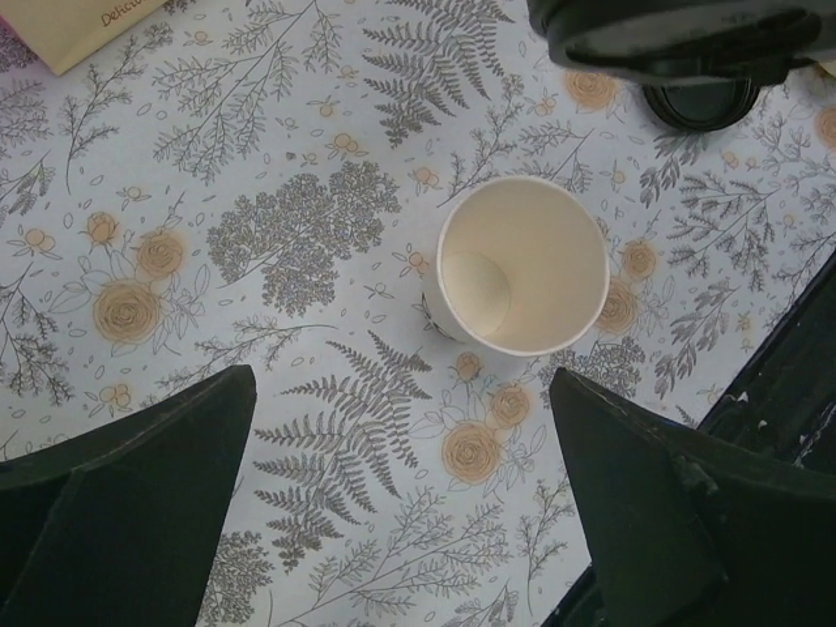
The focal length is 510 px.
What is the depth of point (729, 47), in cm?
10.9
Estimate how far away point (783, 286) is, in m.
0.40
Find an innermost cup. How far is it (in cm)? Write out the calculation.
Position in the image: (477, 281)
Opposite edges: (466, 253), (492, 332)
Size in pixels = sqrt((492 - 466)^2 + (332 - 253)^2) = 83 px
Real size ≈ 5.7 cm
Depth = focal length * real size / size in pixels = 510 * 5.7 / 83 = 35.0 cm
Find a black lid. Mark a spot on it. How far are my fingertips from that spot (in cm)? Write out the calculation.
Where the fingertips would meet: pixel (403, 380), depth ≈ 14.9 cm
Black lid: pixel (712, 105), depth ≈ 38.9 cm
Forward = object depth - fingertip depth = 38.9 - 14.9 = 24.0 cm
Right of the fingertips ≈ 23.5 cm
Down from the fingertips ≈ -18.2 cm
Total distance = sqrt(forward^2 + right^2 + down^2) = sqrt(24.0^2 + 23.5^2 + (-18.2)^2) = 38.2 cm
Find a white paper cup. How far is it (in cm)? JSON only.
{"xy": [517, 277], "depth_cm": 33.7}
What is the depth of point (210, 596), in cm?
30.7
